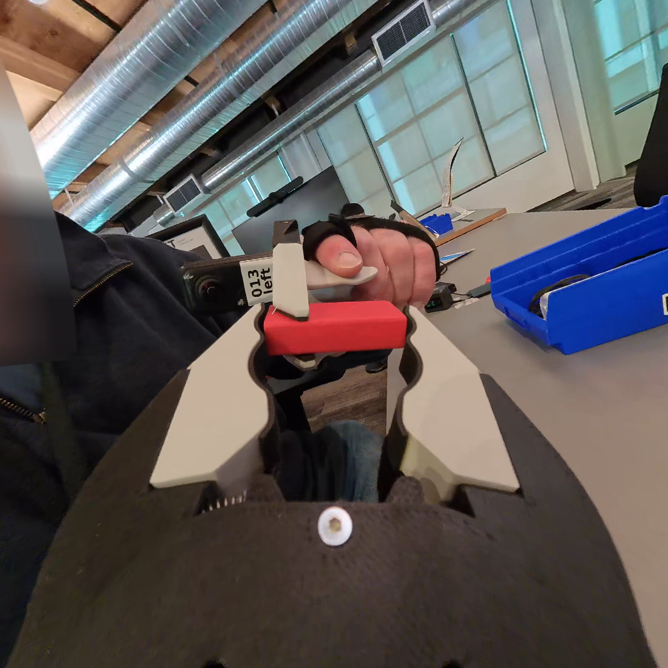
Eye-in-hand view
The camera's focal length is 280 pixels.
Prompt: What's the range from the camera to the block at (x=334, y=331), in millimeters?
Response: approximately 117 millimeters

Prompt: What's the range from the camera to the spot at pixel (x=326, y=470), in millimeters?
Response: approximately 384 millimeters

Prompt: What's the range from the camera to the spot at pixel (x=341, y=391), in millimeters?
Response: approximately 2132 millimeters

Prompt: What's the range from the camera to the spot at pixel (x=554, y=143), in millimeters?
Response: approximately 4090 millimeters

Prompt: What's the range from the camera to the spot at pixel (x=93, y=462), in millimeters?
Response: approximately 219 millimeters

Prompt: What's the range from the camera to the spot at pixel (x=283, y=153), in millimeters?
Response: approximately 4571 millimeters

